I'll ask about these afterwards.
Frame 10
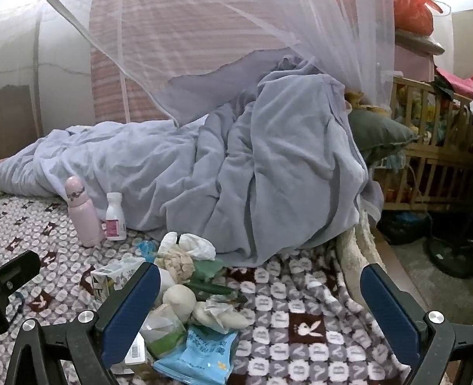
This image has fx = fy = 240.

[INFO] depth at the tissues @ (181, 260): 35 centimetres
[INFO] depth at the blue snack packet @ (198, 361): 21 centimetres
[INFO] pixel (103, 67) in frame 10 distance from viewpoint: 132 centimetres
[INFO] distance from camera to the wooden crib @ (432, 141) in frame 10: 79 centimetres
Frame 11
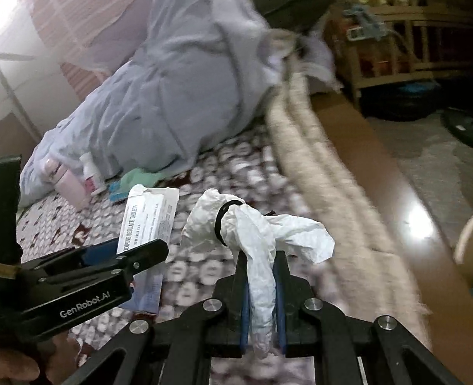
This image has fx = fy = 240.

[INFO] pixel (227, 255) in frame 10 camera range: 41 centimetres
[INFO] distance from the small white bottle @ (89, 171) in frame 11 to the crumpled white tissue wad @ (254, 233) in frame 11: 56 centimetres
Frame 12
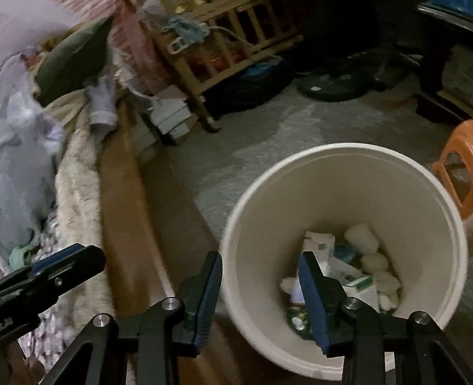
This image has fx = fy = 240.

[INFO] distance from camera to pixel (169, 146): 115 centimetres
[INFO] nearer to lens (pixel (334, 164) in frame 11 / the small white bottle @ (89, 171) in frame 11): pixel (334, 164) in frame 11
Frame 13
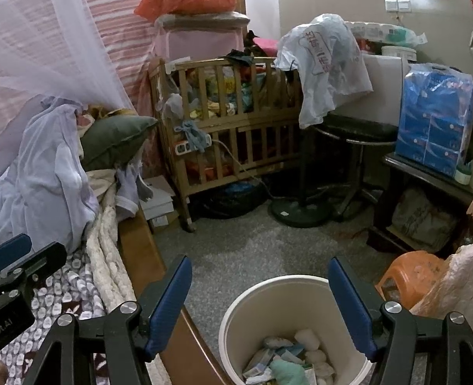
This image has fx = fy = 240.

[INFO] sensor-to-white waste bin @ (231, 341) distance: 36 centimetres
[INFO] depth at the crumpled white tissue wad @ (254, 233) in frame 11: 11 centimetres
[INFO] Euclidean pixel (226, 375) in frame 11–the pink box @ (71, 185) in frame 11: 58 centimetres
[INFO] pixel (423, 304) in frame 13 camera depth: 31 centimetres
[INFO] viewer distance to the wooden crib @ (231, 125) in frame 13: 111 centimetres
